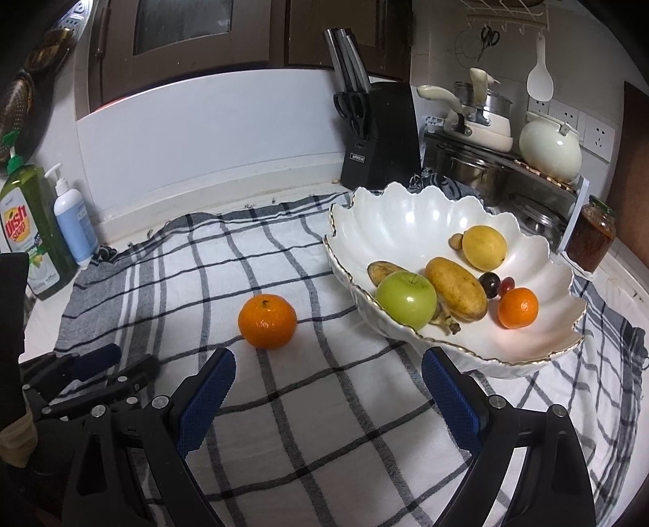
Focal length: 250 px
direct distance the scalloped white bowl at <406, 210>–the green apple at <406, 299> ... 18.7 centimeters
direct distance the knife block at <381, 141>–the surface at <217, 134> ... 29.4 centimeters
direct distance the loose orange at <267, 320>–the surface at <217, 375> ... 9.6 centimeters
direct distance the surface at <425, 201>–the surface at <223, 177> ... 35.1 centimeters
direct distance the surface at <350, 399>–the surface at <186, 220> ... 35.5 centimeters
